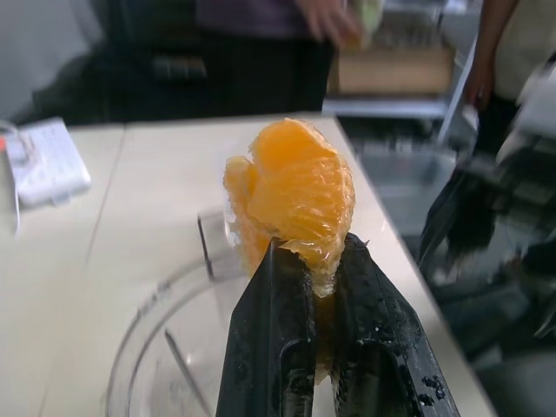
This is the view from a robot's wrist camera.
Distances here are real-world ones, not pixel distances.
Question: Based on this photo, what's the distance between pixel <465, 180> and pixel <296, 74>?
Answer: I'd say 72.9 centimeters.

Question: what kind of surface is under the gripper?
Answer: A pale, smooth tabletop

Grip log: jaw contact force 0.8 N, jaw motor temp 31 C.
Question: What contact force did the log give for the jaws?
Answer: 0.8 N

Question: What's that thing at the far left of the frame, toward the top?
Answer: It's a white, box-shaped device with a cable next to it.

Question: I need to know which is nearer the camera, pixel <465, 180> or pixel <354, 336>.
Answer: Should be pixel <354, 336>.

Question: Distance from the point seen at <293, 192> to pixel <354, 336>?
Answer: I'd say 3.3 centimeters.

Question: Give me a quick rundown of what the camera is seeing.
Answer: A black two-jaw gripper is holding a piece of peeled orange citrus above a pale tabletop. There's a clear round-edged item on the table below it and a white box-like device off to the left. People are standing in the blurry background.

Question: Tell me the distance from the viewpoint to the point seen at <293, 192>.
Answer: The depth is 7.7 centimeters.

